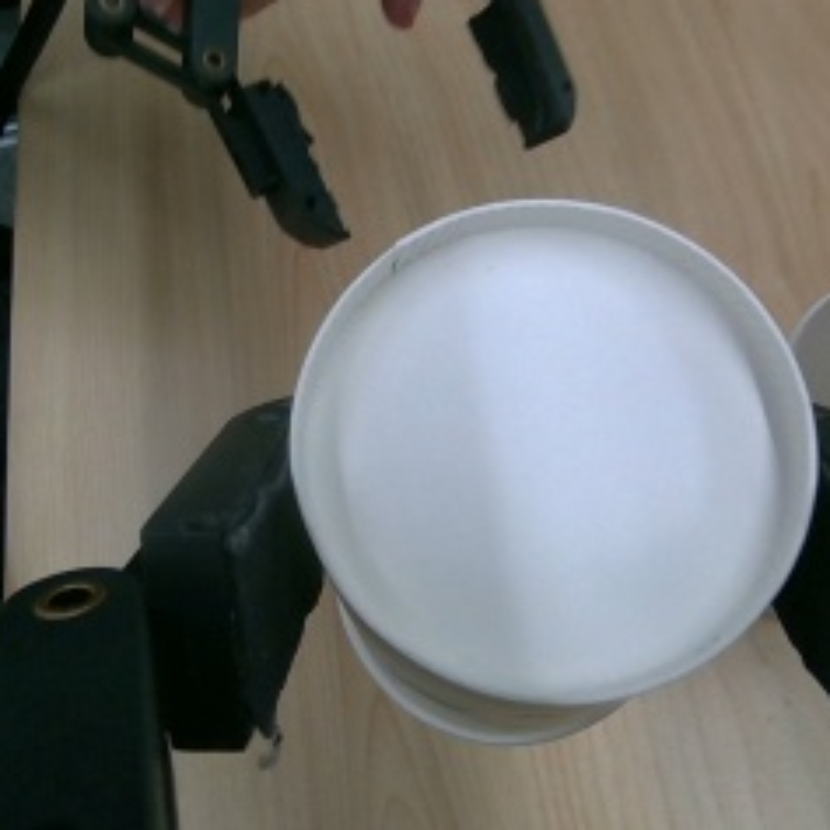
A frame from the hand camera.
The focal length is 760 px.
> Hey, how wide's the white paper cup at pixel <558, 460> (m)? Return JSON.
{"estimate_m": 0.055}
